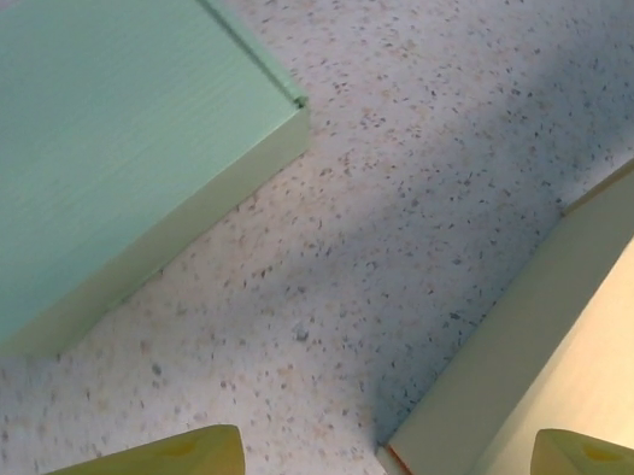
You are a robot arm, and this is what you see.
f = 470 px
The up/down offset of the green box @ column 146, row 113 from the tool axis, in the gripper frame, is 48mm up.
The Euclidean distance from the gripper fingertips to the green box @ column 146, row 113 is 159mm.
